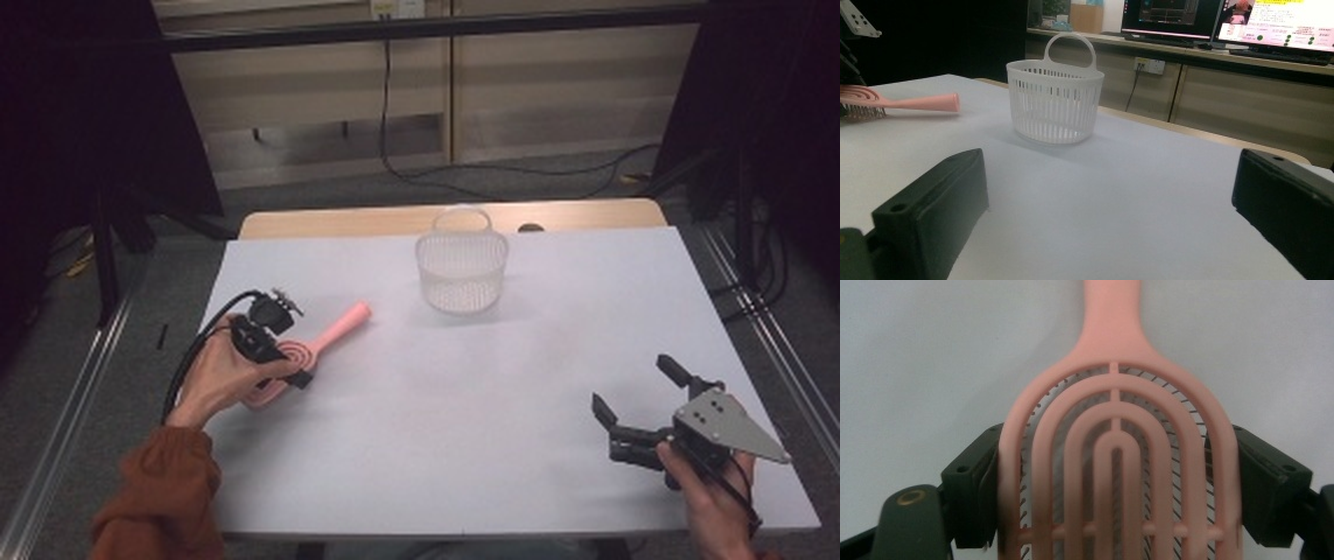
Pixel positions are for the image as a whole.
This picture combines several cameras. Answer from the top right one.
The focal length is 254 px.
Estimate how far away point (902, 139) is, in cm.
32.8
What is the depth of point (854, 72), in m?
0.376
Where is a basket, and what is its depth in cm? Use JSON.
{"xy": [1055, 104], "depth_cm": 32.1}
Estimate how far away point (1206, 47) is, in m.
1.519
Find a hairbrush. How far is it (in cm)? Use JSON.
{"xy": [909, 102], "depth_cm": 37.1}
